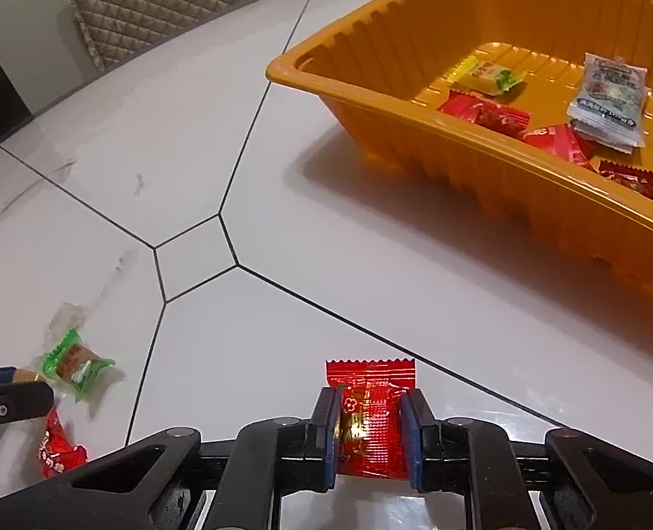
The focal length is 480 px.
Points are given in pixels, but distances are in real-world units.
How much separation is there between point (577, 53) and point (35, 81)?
1.402 metres

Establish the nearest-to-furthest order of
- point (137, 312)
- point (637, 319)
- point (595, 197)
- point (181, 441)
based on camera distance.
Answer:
1. point (181, 441)
2. point (595, 197)
3. point (637, 319)
4. point (137, 312)

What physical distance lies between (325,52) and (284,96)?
0.338ft

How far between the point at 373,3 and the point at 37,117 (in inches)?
17.31

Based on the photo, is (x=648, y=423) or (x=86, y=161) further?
(x=86, y=161)

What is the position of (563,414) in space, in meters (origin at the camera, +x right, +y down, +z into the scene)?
(0.091, 0.058, 0.165)

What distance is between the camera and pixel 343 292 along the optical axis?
227 mm

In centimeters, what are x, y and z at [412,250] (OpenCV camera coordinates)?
(4.1, -0.7, 23.1)

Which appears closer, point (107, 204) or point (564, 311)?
point (564, 311)

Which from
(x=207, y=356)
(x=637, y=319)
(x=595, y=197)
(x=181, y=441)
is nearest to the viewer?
(x=181, y=441)

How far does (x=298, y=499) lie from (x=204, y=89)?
34.0 centimetres

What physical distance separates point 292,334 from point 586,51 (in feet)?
0.898

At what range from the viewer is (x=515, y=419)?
16.9 centimetres

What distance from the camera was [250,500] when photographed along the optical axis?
0.218 ft

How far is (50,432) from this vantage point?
0.197m

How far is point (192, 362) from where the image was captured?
224 mm

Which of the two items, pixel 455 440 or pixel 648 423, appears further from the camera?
pixel 648 423

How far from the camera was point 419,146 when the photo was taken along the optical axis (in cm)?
21.8

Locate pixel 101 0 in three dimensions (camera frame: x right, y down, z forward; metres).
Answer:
(-0.515, -0.591, 0.882)

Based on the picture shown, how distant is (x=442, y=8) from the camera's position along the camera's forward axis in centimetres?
29.4

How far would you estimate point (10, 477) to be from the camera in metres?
0.208

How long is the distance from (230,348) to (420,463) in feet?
0.478

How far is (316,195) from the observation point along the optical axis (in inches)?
10.64
